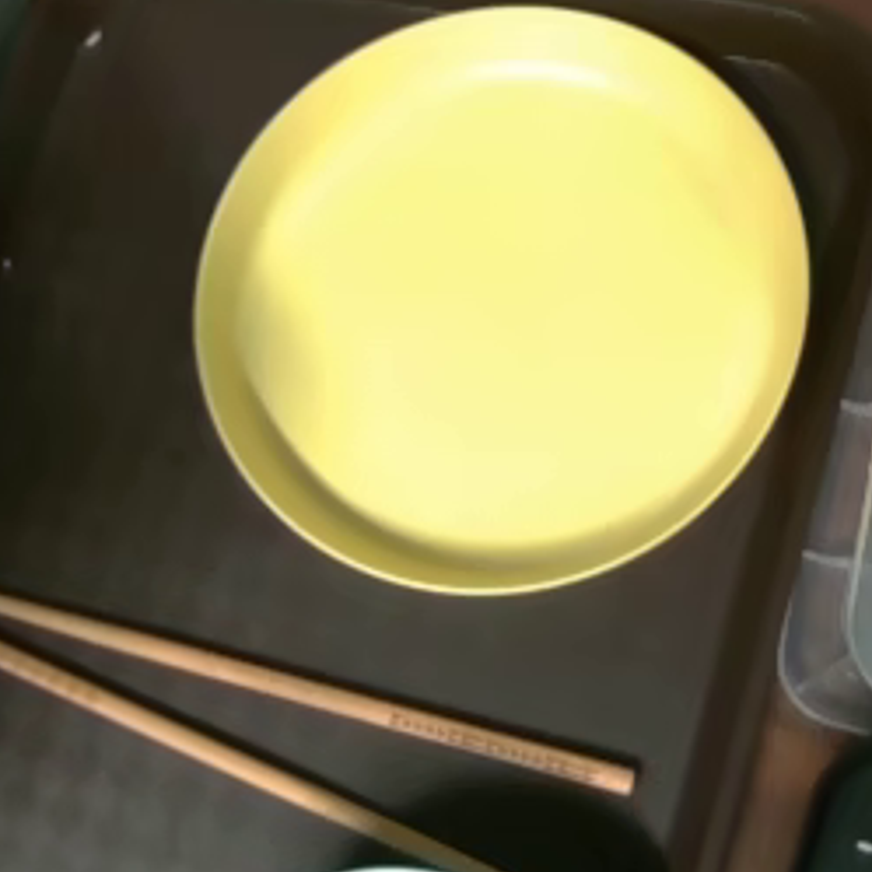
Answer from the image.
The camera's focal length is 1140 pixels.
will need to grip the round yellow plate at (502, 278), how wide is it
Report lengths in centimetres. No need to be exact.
19 centimetres
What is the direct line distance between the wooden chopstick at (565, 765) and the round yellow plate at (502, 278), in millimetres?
152 millimetres
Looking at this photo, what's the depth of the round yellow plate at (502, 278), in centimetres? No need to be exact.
36 centimetres
